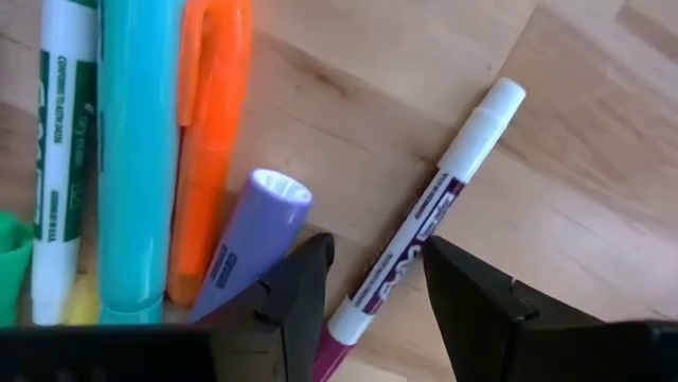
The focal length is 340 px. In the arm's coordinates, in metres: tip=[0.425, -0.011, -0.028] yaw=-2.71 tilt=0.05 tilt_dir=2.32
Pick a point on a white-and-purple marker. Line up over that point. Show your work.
White-and-purple marker: pixel (411, 232)
Going straight down, the gripper lands at: (377, 250)
Offset right in the picture ≈ 0.008 m
Offset up in the picture ≈ 0.014 m
Picture right, in the arm's axes = (cos(yaw), sin(yaw)) = (cos(-2.71), sin(-2.71)) = (-0.908, -0.418)
Picture up, in the arm's axes = (-sin(yaw), cos(yaw)) = (0.418, -0.908)
Move = offset right × picture right + offset up × picture up = 0.008 × (-0.908, -0.418) + 0.014 × (0.418, -0.908) = (-0.001, -0.016) m
Target = tip + move = (0.425, -0.011) + (-0.001, -0.016) = (0.424, -0.027) m
Length of the move = √((-0.001)² + (-0.016)²) = 0.016 m
Lined up before the move (within 0.02 m)? 0.016 < 0.02, so yes
